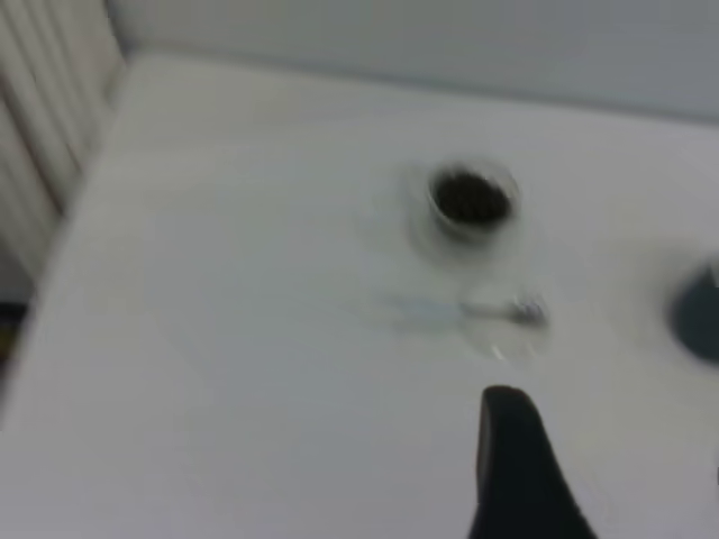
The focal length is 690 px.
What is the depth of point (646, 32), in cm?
72.8
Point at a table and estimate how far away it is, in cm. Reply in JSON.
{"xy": [225, 337], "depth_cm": 62.6}
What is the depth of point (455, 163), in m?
0.744
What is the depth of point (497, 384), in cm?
62.0
